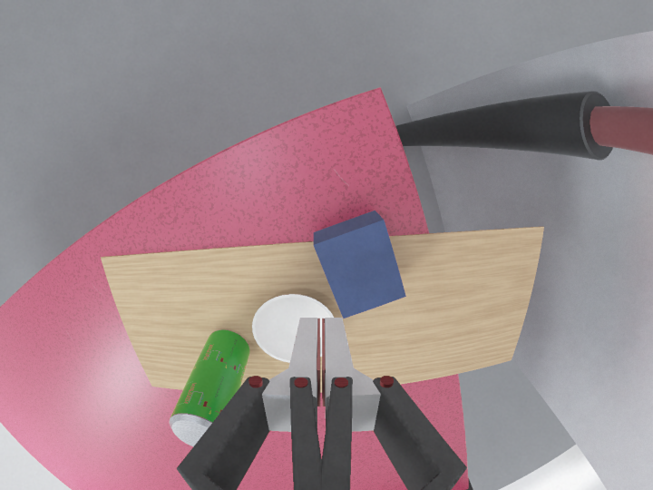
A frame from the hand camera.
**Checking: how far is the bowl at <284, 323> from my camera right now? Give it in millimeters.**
About 307 millimeters.

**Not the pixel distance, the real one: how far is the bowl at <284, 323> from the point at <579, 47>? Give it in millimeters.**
About 559 millimeters.

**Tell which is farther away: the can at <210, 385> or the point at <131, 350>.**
The point at <131, 350>.

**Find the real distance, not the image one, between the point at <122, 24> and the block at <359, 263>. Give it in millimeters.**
About 1594 millimeters.

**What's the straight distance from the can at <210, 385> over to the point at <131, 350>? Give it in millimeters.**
About 199 millimeters.

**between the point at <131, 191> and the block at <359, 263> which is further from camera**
The point at <131, 191>.

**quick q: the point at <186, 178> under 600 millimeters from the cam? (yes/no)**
Yes.

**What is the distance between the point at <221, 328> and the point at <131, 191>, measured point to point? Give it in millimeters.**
About 1195 millimeters.

